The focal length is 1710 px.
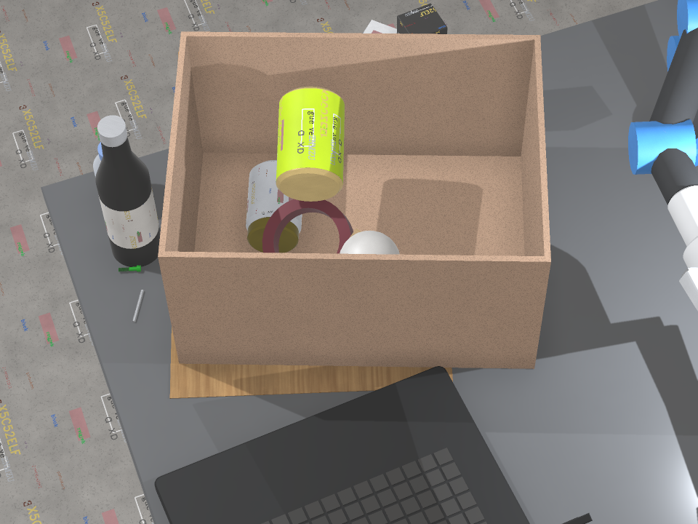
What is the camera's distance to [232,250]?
6.572 ft

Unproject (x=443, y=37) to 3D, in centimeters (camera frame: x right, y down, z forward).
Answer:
(10.5, -24.9, 189.3)

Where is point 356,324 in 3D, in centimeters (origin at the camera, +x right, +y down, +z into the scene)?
(0.8, 6.8, 184.4)

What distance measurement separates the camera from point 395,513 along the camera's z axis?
180.6 cm

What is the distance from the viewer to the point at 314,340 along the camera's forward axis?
73.75 inches

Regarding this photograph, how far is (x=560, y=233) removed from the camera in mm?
2015

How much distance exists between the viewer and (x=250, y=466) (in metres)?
1.840

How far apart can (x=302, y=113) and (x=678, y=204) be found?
16.57 inches

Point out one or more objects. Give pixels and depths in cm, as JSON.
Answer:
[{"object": "can", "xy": [310, 144], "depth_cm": 186.4}]

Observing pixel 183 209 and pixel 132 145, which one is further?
pixel 132 145

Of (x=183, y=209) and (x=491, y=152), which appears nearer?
(x=183, y=209)

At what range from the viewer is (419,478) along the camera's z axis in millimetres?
1828

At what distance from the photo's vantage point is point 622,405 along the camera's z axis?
1.889m

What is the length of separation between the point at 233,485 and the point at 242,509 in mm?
30

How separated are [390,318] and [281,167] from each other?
20.6cm

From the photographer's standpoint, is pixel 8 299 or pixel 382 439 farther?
pixel 8 299

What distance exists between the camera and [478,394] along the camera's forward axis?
189.9 cm

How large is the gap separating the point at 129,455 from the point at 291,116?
1.011m
